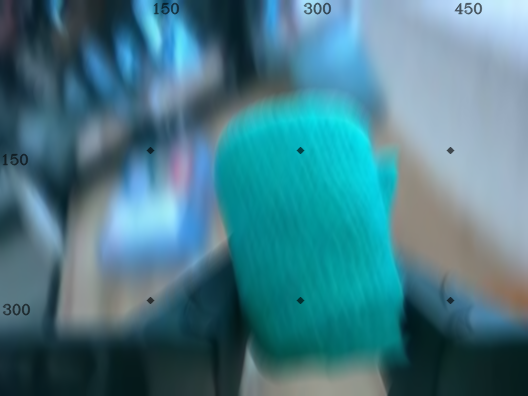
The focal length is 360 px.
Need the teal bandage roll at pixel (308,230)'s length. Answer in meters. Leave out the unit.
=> 0.054
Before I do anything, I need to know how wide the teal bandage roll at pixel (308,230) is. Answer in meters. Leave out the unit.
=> 0.033
